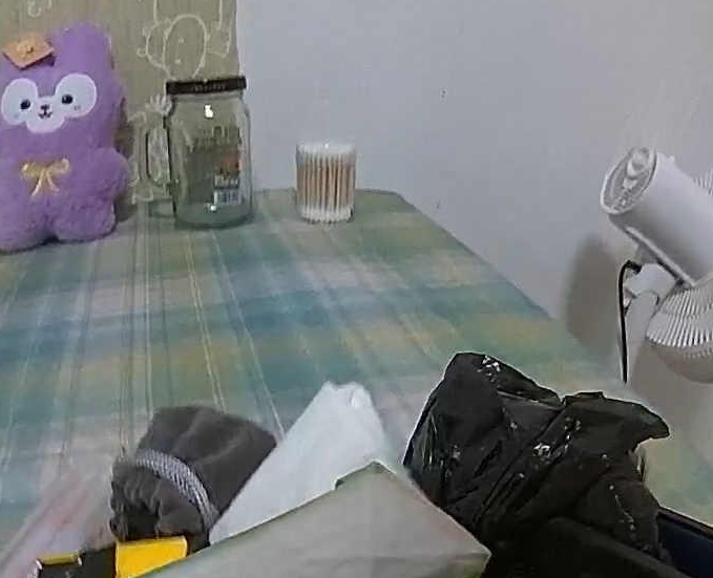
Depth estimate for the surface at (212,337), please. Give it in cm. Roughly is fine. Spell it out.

Thirty-eight centimetres

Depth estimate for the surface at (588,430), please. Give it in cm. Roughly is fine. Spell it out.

Thirteen centimetres

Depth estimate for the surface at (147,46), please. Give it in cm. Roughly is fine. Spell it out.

Sixty-two centimetres

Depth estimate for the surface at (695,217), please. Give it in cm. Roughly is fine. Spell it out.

Sixty-five centimetres

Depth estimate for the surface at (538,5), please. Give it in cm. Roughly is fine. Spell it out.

Seventy-two centimetres

